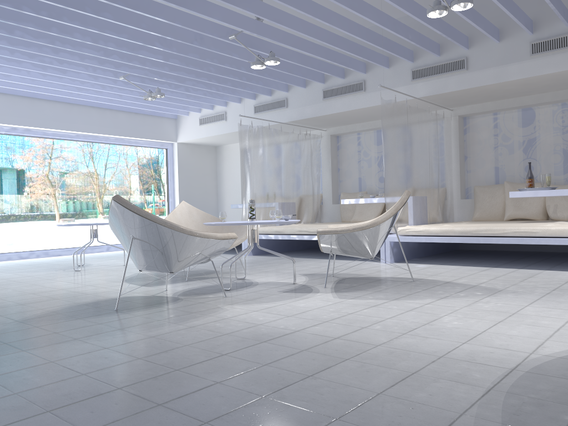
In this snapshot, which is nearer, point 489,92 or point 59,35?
point 59,35

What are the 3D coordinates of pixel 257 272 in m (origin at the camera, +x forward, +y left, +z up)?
(5.03, 0.27, -0.60)

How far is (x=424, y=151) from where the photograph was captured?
246 inches

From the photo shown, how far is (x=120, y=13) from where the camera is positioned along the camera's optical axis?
15.4 ft

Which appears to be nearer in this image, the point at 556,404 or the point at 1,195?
the point at 556,404

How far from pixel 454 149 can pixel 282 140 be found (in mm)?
2511

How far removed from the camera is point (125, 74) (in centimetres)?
668

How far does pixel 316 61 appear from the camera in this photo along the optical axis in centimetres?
646

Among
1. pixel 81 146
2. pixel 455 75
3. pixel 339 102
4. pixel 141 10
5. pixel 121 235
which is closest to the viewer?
pixel 121 235

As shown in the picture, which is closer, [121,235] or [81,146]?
[121,235]

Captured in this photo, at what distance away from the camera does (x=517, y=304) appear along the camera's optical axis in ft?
9.86

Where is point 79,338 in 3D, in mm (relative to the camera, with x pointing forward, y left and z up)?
(2497, 1040, -638)

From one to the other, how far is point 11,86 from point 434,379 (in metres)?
7.14

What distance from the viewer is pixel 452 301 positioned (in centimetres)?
317

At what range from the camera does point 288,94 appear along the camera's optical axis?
7.64 meters

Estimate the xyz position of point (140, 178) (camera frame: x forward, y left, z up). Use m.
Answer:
(10.89, 3.19, 0.76)

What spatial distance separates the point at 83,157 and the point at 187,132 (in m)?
2.35

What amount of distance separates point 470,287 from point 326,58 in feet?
11.5

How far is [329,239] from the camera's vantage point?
381 cm

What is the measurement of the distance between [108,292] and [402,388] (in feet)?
9.72

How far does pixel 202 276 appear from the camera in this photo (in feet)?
15.8

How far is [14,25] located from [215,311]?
12.7ft

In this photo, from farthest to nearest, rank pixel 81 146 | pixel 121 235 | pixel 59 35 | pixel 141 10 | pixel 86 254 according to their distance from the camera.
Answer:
1. pixel 81 146
2. pixel 86 254
3. pixel 59 35
4. pixel 141 10
5. pixel 121 235
